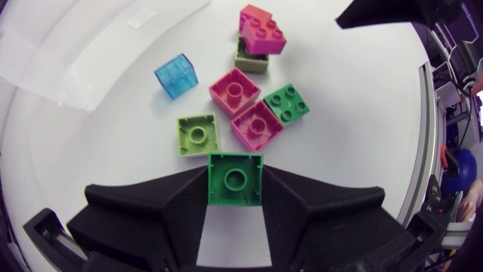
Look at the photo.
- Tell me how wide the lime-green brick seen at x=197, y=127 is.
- Approximately 3.1 centimeters
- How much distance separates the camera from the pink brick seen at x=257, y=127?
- Approximately 13.9 centimeters
